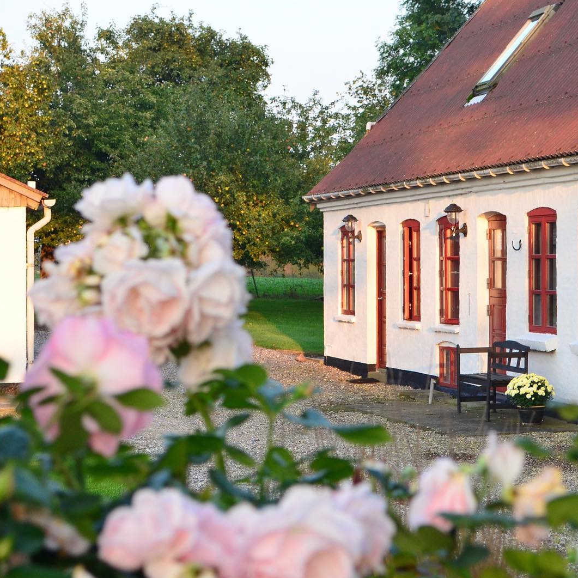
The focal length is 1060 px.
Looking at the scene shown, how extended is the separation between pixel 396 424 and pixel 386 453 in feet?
0.59

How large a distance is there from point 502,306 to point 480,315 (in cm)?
33

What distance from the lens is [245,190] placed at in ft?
107

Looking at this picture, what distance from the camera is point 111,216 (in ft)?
4.93

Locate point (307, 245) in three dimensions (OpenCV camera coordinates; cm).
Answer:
(58, -134, 3276)

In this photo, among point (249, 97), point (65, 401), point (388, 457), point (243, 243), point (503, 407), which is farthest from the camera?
point (249, 97)

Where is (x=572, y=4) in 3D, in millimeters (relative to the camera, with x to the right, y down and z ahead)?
(4221, -4231, 15485)

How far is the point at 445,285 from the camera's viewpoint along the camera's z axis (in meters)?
16.2

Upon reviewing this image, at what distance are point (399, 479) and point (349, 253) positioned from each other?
55.7ft

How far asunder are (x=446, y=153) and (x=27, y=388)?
14640 mm

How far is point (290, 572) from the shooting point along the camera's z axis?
1.03 meters

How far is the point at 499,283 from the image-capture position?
15.0m

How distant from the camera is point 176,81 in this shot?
5659 cm

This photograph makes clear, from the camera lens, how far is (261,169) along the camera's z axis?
108 ft

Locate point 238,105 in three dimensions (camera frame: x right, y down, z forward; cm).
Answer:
(-172, -630, 3629)

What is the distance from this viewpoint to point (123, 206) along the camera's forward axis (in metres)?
1.49

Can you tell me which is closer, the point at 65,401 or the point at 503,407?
the point at 65,401

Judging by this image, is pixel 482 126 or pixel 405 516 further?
pixel 482 126

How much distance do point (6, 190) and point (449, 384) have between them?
7311 mm

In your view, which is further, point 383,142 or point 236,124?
point 236,124

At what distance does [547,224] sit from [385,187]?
12.3 feet

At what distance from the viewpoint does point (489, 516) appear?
1.32 metres

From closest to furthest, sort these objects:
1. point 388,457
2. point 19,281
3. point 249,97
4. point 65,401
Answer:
point 65,401
point 388,457
point 19,281
point 249,97
